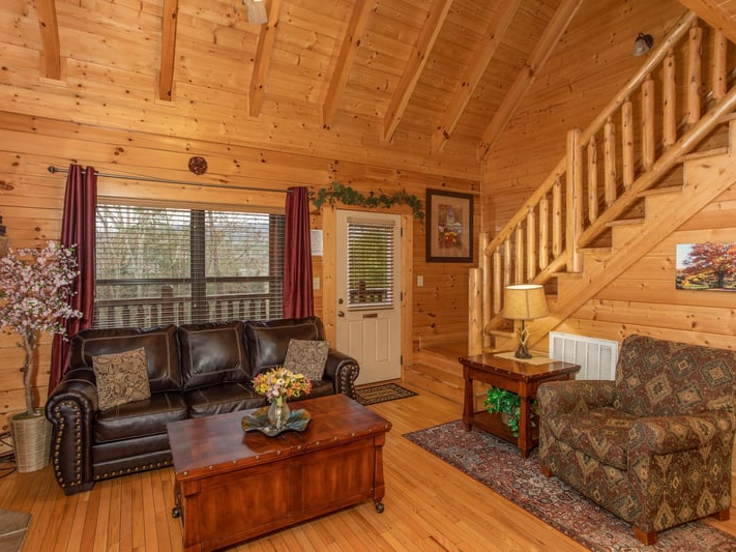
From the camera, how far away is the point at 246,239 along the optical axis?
15.0 ft

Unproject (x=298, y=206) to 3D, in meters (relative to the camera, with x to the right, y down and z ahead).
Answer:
(-0.74, -0.74, 4.67)

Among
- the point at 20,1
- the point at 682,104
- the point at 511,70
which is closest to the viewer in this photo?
the point at 20,1

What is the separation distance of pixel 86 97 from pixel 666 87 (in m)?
4.71

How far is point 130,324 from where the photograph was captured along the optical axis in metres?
3.99

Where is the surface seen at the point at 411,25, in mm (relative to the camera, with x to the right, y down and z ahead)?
(459, -2661, 4663)

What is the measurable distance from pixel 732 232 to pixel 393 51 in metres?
3.57

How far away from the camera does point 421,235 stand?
573cm

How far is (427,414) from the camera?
4.33 meters

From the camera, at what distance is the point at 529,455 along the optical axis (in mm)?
3368

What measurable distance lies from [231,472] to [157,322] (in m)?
2.37

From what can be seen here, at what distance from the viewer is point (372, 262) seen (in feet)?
17.6

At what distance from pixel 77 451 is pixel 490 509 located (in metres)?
2.63

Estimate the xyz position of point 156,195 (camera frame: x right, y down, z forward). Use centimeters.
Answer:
(-197, -75, 403)

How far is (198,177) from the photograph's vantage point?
426 cm

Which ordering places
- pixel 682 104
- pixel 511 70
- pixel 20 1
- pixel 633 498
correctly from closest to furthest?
pixel 633 498
pixel 20 1
pixel 682 104
pixel 511 70

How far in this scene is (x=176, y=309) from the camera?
420 centimetres

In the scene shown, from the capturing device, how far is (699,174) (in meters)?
3.03

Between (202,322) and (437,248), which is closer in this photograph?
(202,322)

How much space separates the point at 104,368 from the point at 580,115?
5.44 meters

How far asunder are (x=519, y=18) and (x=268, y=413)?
16.6 feet

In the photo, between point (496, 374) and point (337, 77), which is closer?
point (496, 374)
